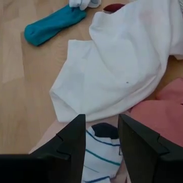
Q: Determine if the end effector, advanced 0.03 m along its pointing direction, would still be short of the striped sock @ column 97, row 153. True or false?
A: True
